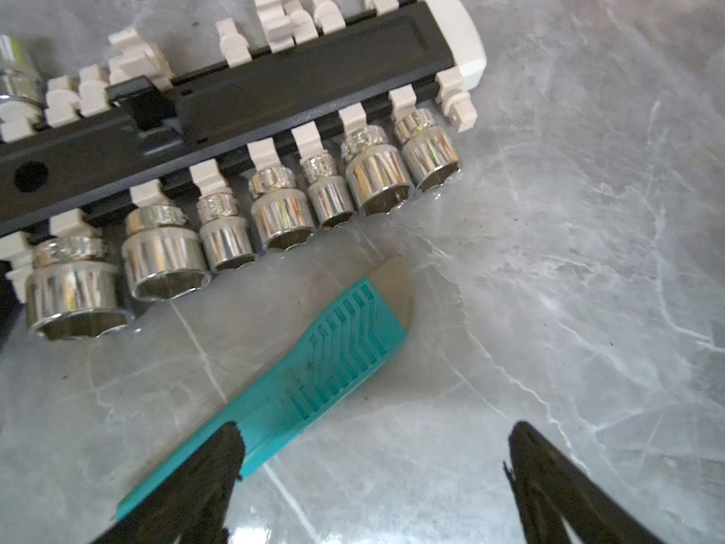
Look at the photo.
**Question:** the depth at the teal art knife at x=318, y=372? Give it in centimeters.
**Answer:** 13.0 cm

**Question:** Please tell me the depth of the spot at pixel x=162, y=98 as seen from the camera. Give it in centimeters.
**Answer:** 13.6 cm

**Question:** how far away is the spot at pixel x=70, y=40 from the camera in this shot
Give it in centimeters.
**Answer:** 16.5 cm

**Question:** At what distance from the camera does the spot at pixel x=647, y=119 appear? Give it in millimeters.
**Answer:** 164 mm

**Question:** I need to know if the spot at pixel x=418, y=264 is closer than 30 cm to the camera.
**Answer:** yes

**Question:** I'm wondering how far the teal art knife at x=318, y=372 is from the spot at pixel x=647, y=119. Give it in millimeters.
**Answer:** 219 mm

